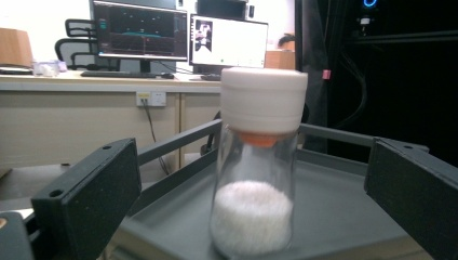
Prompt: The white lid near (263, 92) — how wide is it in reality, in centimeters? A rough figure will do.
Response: Roughly 4 centimeters

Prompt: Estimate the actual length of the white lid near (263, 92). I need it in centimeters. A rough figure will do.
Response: Roughly 6 centimeters

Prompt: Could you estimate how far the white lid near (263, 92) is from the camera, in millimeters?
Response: Roughly 150 millimeters

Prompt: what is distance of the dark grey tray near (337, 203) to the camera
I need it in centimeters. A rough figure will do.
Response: Roughly 28 centimeters

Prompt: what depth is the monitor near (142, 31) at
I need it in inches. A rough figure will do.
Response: Roughly 66 inches

